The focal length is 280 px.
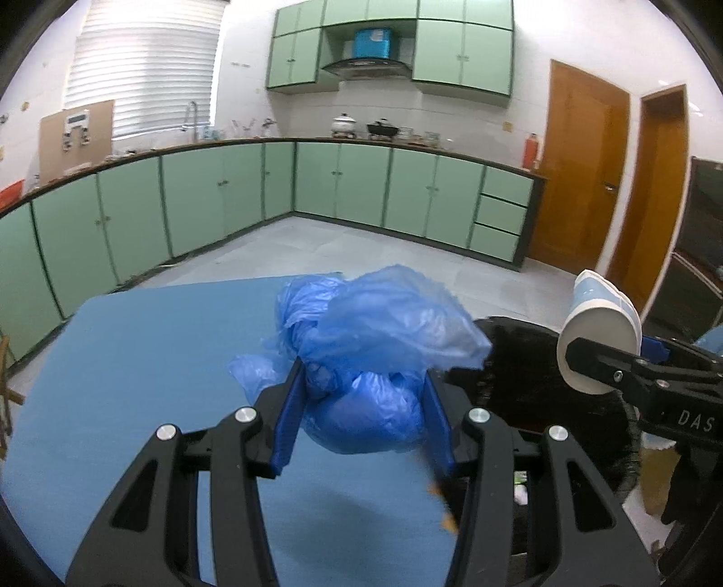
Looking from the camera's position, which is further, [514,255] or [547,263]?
[547,263]

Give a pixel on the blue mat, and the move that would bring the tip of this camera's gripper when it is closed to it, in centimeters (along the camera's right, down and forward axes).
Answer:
(159,370), offset (-25.4, 5.9, 13.6)

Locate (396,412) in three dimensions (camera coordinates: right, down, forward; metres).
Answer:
(0.010, 0.038, 0.085)

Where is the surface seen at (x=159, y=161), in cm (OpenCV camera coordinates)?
(-122.5, -80.4, 117.6)

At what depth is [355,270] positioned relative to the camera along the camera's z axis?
1.712 metres

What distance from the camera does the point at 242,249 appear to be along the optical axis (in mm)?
1859

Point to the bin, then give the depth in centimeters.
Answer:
(519, 374), 40.1 centimeters

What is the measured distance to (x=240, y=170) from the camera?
5.947ft

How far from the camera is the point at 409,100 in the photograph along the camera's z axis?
85.02 inches

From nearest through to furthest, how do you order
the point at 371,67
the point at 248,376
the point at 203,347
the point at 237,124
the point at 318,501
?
1. the point at 248,376
2. the point at 318,501
3. the point at 203,347
4. the point at 371,67
5. the point at 237,124

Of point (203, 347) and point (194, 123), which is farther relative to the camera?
point (194, 123)

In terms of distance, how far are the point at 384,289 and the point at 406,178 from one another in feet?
7.096

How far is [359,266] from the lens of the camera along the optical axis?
1.760 m

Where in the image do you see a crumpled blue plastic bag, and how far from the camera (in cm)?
(380, 333), 9.1 cm

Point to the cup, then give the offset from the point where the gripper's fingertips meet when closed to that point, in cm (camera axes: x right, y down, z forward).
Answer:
(595, 333), offset (11.0, -1.7, -3.4)

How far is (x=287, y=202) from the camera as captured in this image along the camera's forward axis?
8.181ft

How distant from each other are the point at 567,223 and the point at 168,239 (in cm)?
326.1

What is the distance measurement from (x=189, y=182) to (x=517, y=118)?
2.686 m

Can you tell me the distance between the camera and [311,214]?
2.563 m

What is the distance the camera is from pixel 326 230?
232.2cm

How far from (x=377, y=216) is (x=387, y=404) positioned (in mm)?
2319
